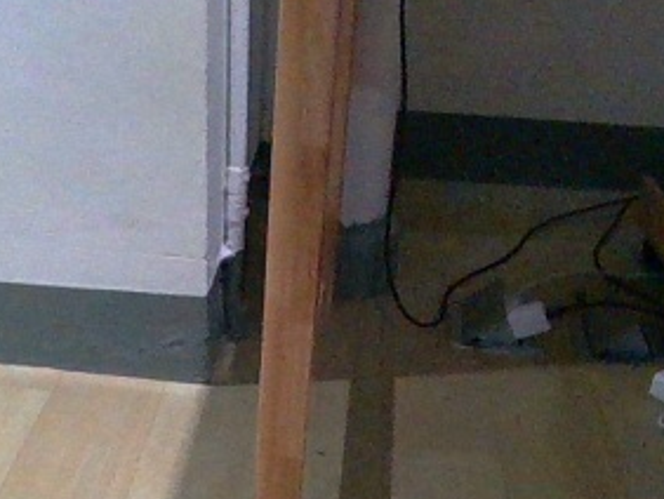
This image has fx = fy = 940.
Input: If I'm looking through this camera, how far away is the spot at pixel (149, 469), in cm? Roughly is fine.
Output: 90 cm.
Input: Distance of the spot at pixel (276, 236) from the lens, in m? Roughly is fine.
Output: Close to 0.66 m.
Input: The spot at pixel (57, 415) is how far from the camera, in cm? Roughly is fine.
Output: It's roughly 97 cm from the lens.
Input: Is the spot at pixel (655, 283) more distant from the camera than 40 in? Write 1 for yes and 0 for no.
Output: 1
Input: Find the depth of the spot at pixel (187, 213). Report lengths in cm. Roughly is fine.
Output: About 92 cm.
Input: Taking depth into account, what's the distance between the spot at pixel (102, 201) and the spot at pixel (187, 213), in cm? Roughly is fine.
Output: I'd say 8 cm.
